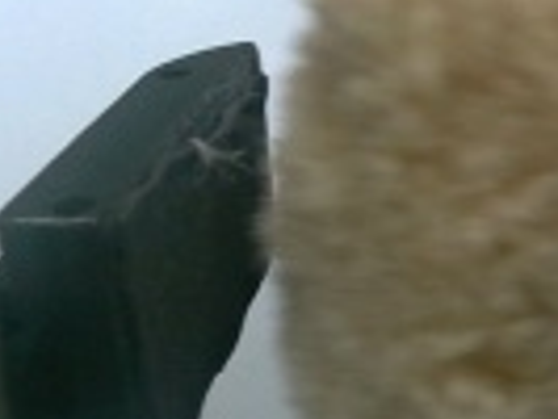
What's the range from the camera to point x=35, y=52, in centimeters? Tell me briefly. Roughly 21.3 centimetres from the viewpoint.
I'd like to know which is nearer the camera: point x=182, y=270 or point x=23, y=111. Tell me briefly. Point x=182, y=270 is closest.
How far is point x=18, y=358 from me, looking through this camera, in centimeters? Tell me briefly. Roughly 7.8 centimetres from the viewpoint.
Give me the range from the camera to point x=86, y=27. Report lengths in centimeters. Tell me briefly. Approximately 21.6 centimetres.
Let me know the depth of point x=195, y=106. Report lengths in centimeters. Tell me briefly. 9.1 centimetres.
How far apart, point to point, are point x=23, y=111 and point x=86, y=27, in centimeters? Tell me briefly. Close to 2.6 centimetres.
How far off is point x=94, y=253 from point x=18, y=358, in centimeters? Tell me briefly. I get 1.0 centimetres.
